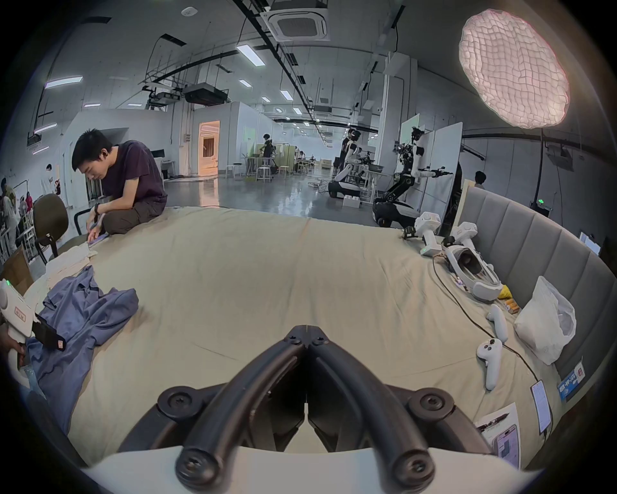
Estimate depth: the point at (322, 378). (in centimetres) Depth: 7.2 centimetres.
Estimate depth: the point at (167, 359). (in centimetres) Depth: 20.9 centimetres.
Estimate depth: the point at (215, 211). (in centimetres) Depth: 90.5 centimetres.
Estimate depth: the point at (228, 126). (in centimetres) Depth: 535.5 centimetres.
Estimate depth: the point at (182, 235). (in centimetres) Depth: 61.6 centimetres.
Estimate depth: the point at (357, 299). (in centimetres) Depth: 41.6 centimetres.
